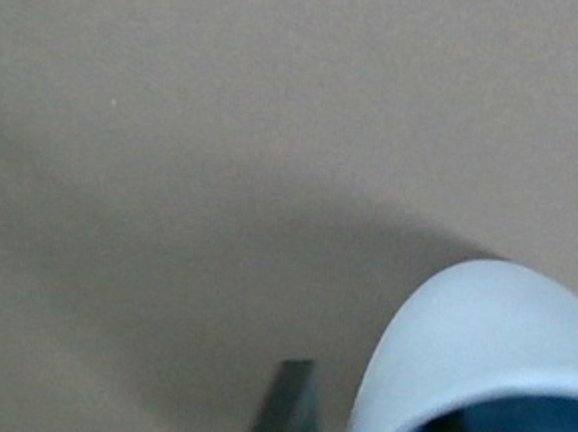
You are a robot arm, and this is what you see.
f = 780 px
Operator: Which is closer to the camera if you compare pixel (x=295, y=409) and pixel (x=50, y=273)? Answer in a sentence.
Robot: Checking pixel (x=295, y=409) against pixel (x=50, y=273), the one with less depth is pixel (x=295, y=409).
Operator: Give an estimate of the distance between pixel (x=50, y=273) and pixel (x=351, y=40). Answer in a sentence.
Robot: The direct distance between pixel (x=50, y=273) and pixel (x=351, y=40) works out to 4.5 inches.
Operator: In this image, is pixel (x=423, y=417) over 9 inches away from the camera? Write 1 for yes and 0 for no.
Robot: 0
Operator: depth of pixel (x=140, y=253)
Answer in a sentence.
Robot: As far as I can tell, pixel (x=140, y=253) is 9.6 inches from the camera.
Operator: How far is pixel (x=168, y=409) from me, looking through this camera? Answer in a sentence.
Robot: From where the picture was taken, pixel (x=168, y=409) is about 9.9 inches away.
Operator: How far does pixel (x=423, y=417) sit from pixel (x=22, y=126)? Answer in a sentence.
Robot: Pixel (x=423, y=417) lies at a distance from pixel (x=22, y=126) of about 6.1 inches.
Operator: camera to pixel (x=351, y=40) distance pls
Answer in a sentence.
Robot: The camera's distance to pixel (x=351, y=40) comes out to 8.7 inches.
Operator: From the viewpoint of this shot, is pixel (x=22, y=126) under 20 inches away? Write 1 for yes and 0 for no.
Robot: 1
